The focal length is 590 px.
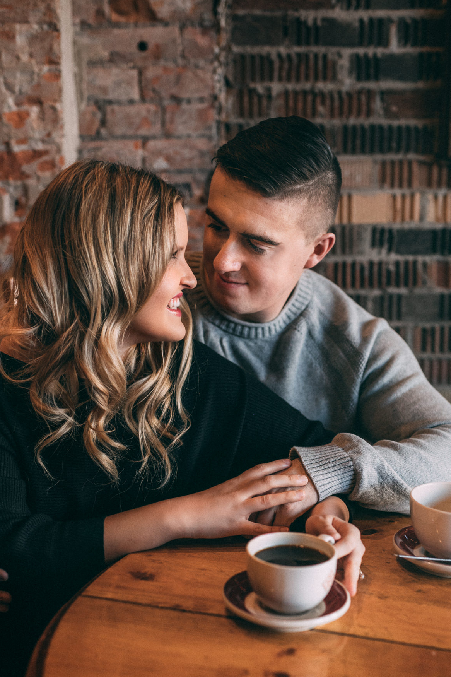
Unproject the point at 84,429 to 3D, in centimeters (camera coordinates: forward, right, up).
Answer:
(110, -27, -17)

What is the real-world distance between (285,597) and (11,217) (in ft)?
5.16

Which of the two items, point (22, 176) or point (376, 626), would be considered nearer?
point (376, 626)

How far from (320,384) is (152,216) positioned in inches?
26.2

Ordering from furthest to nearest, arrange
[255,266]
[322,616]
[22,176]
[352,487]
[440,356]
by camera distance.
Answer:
1. [440,356]
2. [22,176]
3. [255,266]
4. [352,487]
5. [322,616]

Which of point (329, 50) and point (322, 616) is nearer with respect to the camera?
point (322, 616)

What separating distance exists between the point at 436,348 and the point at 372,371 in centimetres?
89

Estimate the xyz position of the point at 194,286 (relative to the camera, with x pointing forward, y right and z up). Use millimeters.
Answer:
(1257, -66, 110)

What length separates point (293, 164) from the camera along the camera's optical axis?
140 cm

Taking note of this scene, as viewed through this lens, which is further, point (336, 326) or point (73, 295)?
point (336, 326)

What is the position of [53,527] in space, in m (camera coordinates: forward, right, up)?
(0.96, -0.29, -0.31)

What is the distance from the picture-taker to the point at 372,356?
1491 mm

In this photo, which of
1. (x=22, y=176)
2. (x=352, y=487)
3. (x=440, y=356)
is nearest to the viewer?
(x=352, y=487)

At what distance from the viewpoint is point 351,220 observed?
7.20 feet

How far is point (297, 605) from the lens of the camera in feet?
2.24

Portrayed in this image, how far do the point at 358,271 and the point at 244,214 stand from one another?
969 millimetres

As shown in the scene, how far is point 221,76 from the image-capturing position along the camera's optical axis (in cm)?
209

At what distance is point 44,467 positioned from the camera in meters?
1.07

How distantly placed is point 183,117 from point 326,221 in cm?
75

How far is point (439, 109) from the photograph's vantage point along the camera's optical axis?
2.13 metres

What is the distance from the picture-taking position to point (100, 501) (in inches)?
44.6

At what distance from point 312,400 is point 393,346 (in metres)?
0.25

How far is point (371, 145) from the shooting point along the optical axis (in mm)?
2153
